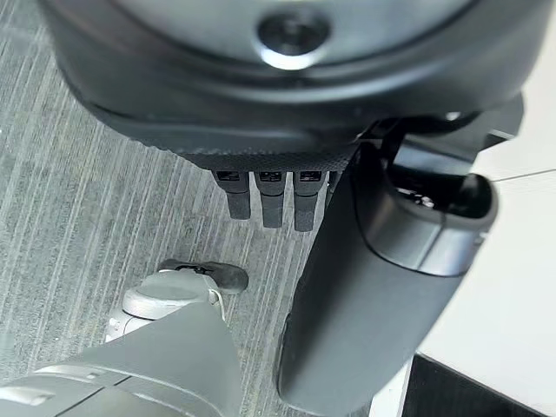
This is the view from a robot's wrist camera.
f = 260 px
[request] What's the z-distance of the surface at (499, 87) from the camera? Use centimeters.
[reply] 4.8 cm
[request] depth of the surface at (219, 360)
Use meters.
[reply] 0.189 m
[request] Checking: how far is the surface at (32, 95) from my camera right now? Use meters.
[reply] 0.472 m
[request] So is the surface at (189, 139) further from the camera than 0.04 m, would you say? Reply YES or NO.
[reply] YES
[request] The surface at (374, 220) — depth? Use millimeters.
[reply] 52 mm
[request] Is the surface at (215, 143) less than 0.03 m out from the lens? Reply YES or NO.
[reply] NO
